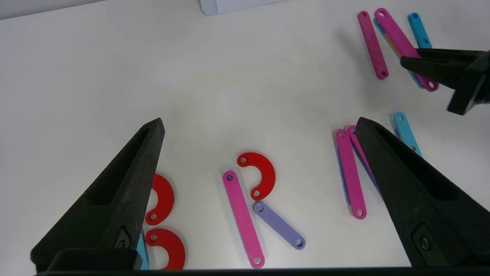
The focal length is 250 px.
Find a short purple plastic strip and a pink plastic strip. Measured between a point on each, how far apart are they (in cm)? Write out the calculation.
Short purple plastic strip: at (264, 212), depth ≈ 33.9 cm
Pink plastic strip: at (230, 179), depth ≈ 34.4 cm
Difference in the image plane ≈ 6.4 cm
Depth difference = 34.4 - 33.9 = 0.5 cm
Total distance = sqrt(difference in the image plane^2 + depth difference^2) = sqrt(6.4^2 + 0.5^2) = 6.4 cm
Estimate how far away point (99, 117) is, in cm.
35.2
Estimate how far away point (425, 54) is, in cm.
32.4
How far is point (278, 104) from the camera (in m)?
0.381
